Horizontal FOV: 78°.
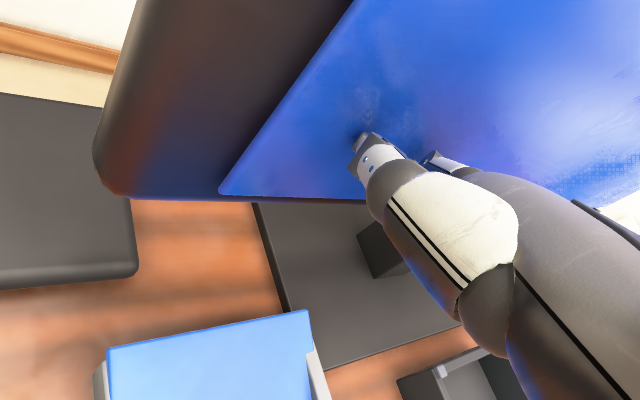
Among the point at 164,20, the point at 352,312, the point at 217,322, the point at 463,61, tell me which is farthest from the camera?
the point at 352,312

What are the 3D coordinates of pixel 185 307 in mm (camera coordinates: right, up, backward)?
(-96, -77, -285)

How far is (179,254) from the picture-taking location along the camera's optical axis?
0.304m

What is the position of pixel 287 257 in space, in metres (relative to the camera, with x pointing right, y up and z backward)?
(-0.028, -0.050, -0.347)

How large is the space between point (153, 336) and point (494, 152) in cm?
23.9

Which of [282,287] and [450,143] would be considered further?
[282,287]

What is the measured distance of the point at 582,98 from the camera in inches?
7.44

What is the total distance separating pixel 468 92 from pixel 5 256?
24.7 cm

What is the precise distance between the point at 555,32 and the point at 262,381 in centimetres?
24.5

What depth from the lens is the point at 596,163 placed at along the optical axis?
296 mm

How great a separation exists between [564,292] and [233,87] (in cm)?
9.7

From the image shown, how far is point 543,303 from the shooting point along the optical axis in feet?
0.199

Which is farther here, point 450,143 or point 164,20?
point 450,143

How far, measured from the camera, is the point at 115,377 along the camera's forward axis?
0.687 feet

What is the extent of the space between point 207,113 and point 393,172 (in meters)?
0.062

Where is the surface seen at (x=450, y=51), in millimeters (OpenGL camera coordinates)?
(41, 47, -126)

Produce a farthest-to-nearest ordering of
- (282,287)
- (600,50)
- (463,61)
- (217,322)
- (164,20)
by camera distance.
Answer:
1. (282,287)
2. (217,322)
3. (600,50)
4. (463,61)
5. (164,20)

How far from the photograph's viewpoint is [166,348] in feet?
0.751

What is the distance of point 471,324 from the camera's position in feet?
0.240

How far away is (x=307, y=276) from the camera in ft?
1.143

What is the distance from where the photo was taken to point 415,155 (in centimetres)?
18.3

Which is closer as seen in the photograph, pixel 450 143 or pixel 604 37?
pixel 604 37

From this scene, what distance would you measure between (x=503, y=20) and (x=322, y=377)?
0.249m
